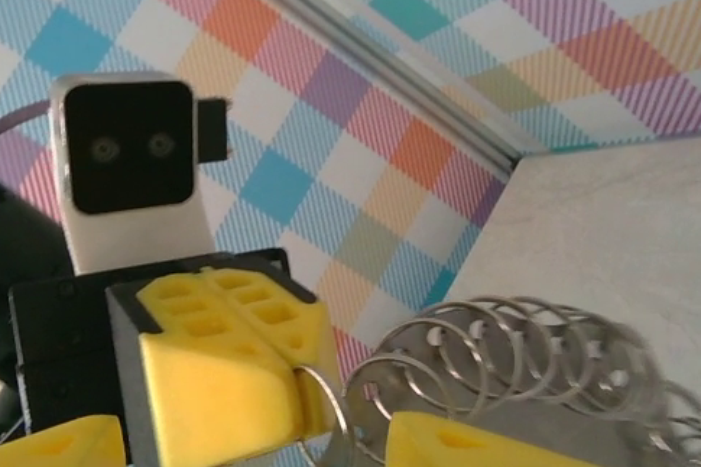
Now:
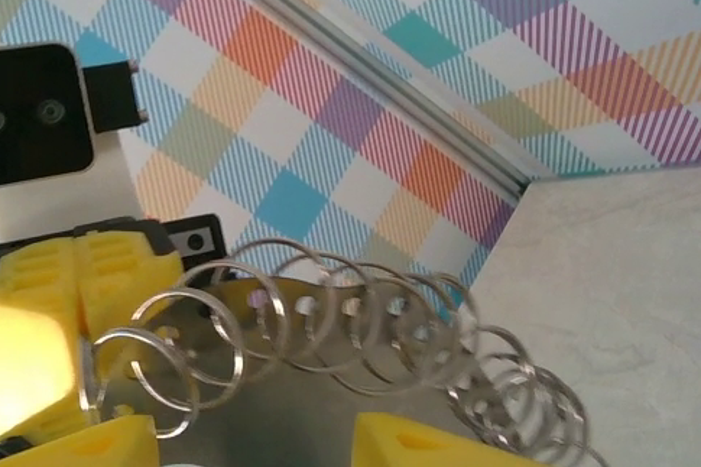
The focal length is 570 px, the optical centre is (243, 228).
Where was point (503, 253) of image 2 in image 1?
[495, 231]
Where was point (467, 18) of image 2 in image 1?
out of view
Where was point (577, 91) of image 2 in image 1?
[570, 61]
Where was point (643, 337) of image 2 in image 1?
[639, 315]
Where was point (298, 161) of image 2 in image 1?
[283, 140]
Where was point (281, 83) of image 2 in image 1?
[264, 59]
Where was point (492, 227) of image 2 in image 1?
[483, 205]
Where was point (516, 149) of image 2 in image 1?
[507, 123]
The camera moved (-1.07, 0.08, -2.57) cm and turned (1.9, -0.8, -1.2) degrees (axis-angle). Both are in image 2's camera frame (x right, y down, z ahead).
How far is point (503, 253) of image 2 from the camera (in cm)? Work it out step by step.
Match in image 1: (495, 231)
Lens distortion: small
With the camera's turn undone = (495, 231) rotated by (-1.9, 0.8, 1.2) degrees = (504, 255)
Shift in y = 255 - 253 = 2 px, too small to triangulate
Estimated depth ≈ 84.8 cm
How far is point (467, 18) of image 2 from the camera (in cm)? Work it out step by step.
Match in image 1: out of view, so can't triangulate
Estimated depth ≈ 67.0 cm
